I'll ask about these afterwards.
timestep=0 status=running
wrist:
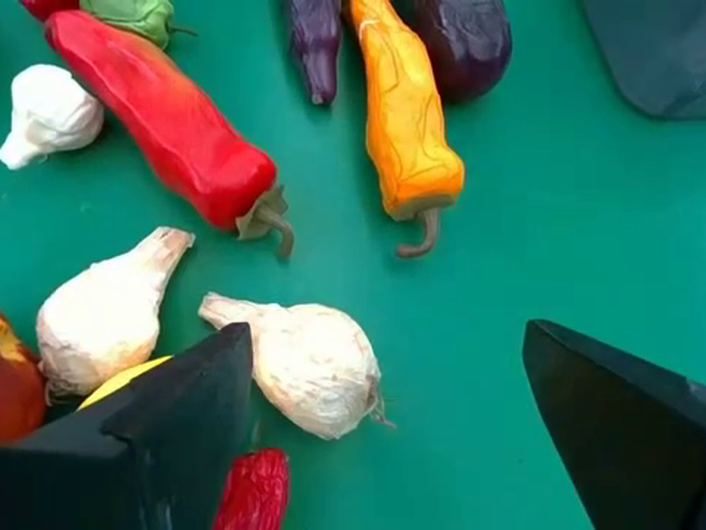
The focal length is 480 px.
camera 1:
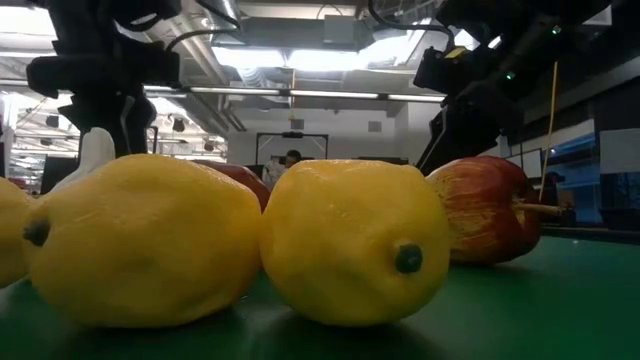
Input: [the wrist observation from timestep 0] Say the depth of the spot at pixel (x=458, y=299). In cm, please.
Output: approximately 21.0 cm
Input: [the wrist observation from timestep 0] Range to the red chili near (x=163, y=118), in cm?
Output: approximately 18.5 cm
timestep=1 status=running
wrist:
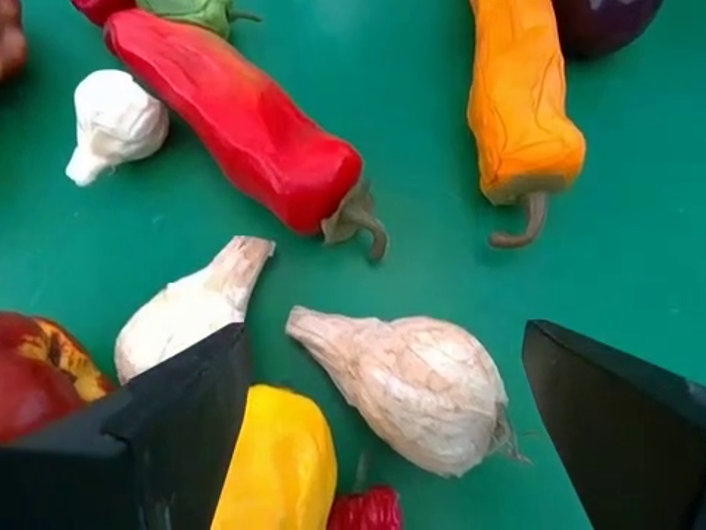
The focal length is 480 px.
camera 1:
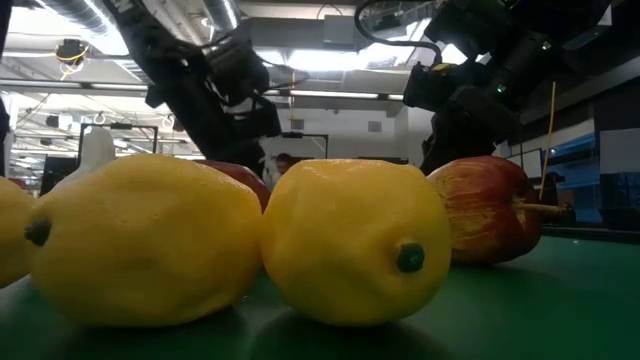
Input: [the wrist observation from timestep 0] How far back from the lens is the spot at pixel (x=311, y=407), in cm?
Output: approximately 15.1 cm
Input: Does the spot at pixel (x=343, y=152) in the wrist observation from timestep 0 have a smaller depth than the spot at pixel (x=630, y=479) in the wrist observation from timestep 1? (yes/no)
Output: no
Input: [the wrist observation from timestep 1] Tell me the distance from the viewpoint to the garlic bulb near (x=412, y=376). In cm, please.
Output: approximately 13.0 cm
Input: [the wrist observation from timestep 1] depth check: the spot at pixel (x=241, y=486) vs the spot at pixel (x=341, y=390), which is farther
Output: the spot at pixel (x=341, y=390)
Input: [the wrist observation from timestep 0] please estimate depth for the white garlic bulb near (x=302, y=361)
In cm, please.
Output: approximately 15.2 cm
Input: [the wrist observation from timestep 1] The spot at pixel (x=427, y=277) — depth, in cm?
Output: approximately 17.8 cm
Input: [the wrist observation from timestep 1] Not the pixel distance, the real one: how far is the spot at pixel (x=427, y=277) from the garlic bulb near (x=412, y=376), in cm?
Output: approximately 5.5 cm
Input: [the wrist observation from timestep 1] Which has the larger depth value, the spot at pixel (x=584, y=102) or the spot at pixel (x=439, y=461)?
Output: the spot at pixel (x=584, y=102)
